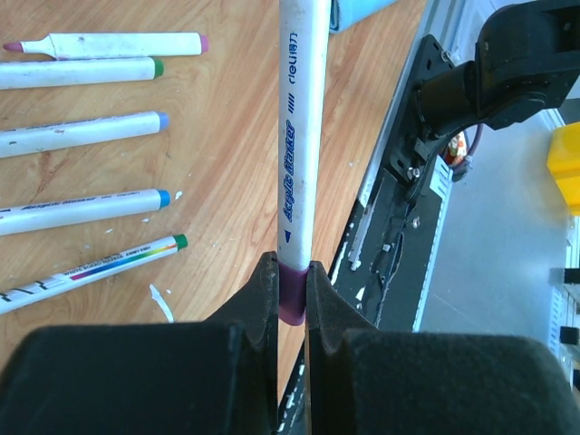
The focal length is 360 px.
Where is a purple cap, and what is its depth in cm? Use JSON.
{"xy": [293, 280], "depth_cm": 11.2}
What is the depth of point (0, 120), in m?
0.18
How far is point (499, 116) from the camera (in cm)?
31.3
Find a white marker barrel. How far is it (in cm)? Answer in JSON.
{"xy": [55, 136], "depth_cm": 18.1}
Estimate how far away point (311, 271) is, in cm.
12.0
